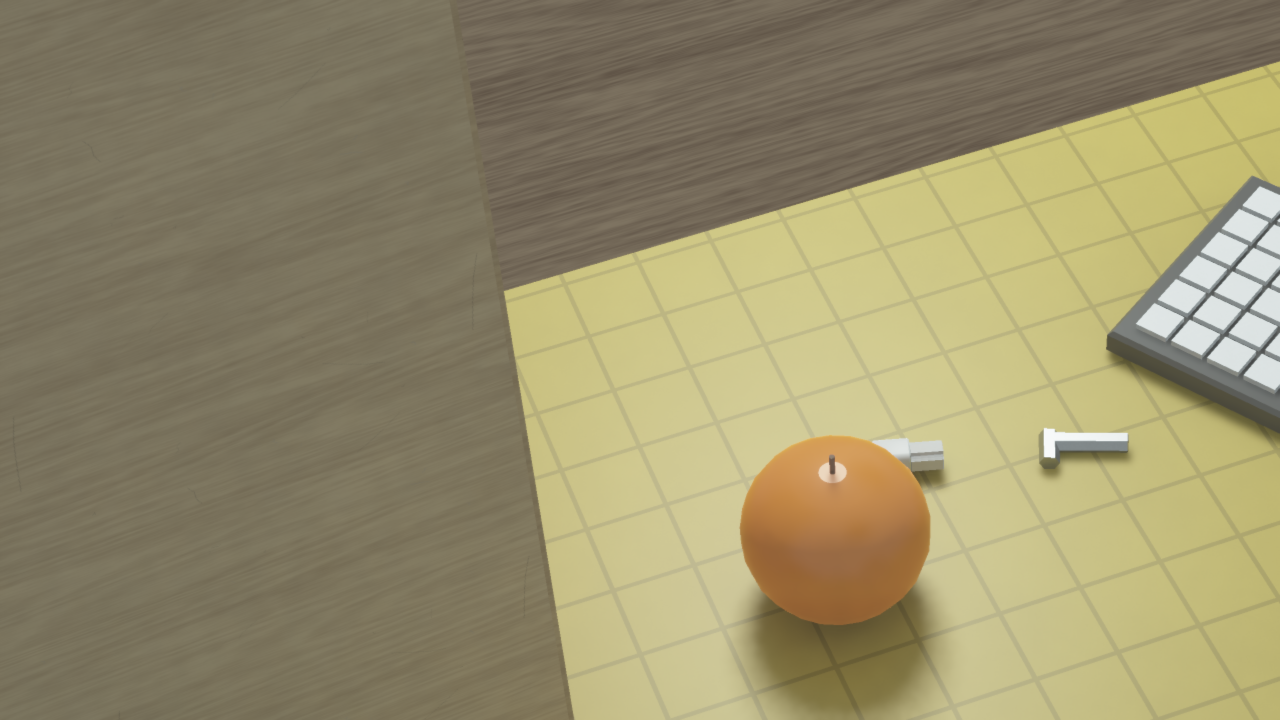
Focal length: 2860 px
1. Has the hex key at [1078, 444] got more than 50cm of space between it and the camera? Answer in JSON.
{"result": true}
2. Has the spot at pixel [180, 715] got more than 210cm of space between it and the camera? Answer in JSON.
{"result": false}
3. Has the spot at pixel [57, 625] got more than 78cm of space between it and the camera? Answer in JSON.
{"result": true}
4. Has the spot at pixel [277, 237] got more than 69cm of space between it and the camera? Answer in JSON.
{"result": true}
5. Has the spot at pixel [560, 568] got more than 56cm of space between it and the camera? Answer in JSON.
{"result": true}
6. Has the spot at pixel [39, 332] got more than 70cm of space between it and the camera? Answer in JSON.
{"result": true}
7. Are the camera and the spot at pixel [493, 641] separated by more than 86cm? Answer in JSON.
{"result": true}
